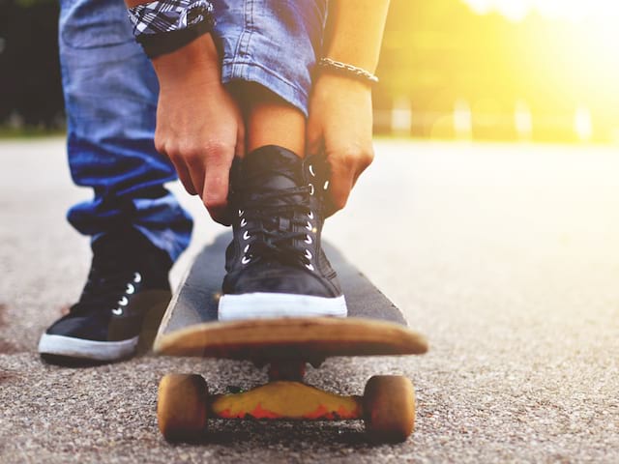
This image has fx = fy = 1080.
depth reading for the black high-top sneaker at (279, 240) (centimetres)	91.3
depth of the spot at (84, 35) (centimetres)	123.4
the skateboard distance from viewpoint (centimetres)	83.7
the skateboard truck camera depth (centimetres)	85.1
more distant: the spot at (58, 386) or the spot at (89, 2)	spot at (89, 2)
sensor-to-spot at (236, 130) distance (centimetres)	94.5
the skateboard truck at (286, 403) ↔ the black high-top sneaker at (279, 240) distance (centimetres)	14.3
the silver chain bracelet camera range (centimetres)	98.9
